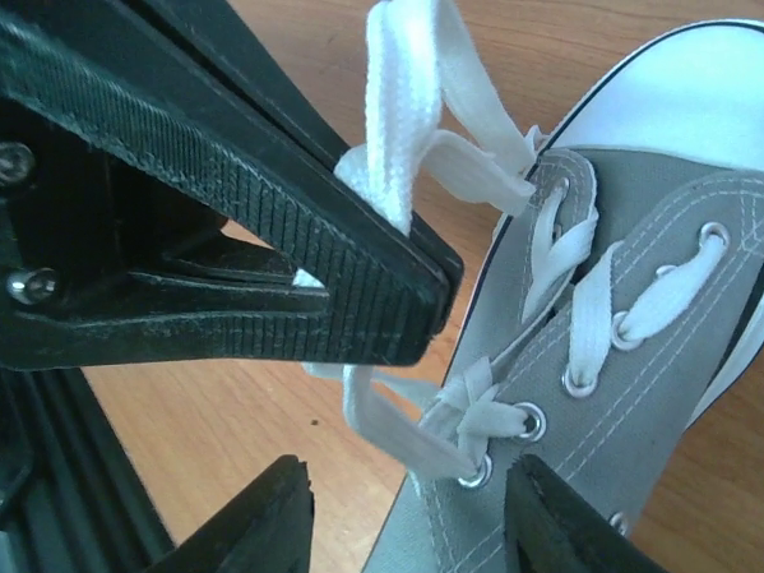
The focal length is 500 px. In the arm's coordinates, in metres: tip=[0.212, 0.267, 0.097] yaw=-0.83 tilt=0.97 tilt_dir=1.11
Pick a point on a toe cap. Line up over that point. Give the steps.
Toe cap: pixel (707, 96)
Spot straight below the gripper: (448, 490)
Gap right in the image ~ 0.073 m
Gap up in the image ~ 0.104 m
Image right, in the arm's axes = (cos(yaw), sin(yaw)) = (cos(-0.83), sin(-0.83)) = (0.675, -0.738)
Image up, in the arm's axes = (-sin(yaw), cos(yaw)) = (0.738, 0.675)
Move = gap right * image right + gap up * image up = 0.073 * (0.675, -0.738) + 0.104 * (0.738, 0.675) = (0.126, 0.016) m
Goal = tip + move = (0.212, 0.267) + (0.126, 0.016) = (0.338, 0.283) m
Length of the move = sqrt(0.126**2 + 0.016**2) = 0.127 m
Lined up before the move (within 0.02 m)? 0.127 >= 0.02, so no
